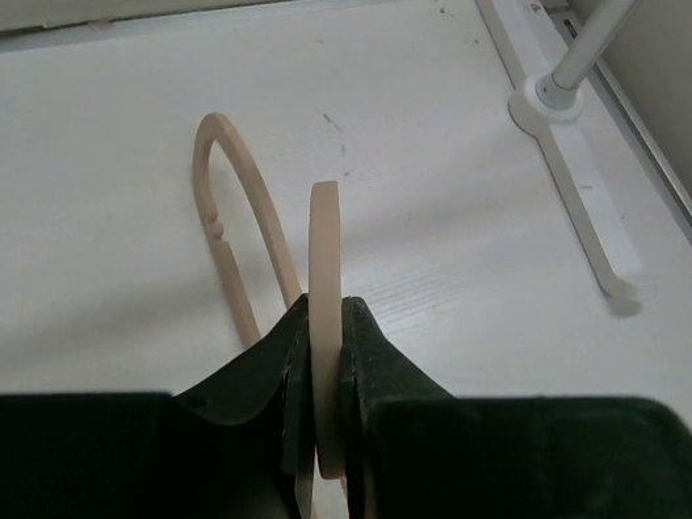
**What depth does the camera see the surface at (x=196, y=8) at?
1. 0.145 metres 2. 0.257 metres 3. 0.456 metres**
3

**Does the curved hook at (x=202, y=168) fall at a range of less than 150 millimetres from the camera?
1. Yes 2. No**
2

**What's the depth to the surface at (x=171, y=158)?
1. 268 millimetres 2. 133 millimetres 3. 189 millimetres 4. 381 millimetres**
4

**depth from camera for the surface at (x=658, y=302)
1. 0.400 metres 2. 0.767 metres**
1

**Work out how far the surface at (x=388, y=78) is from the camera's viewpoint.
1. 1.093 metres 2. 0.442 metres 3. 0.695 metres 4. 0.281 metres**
2

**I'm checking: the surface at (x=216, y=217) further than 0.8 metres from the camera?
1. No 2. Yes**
1

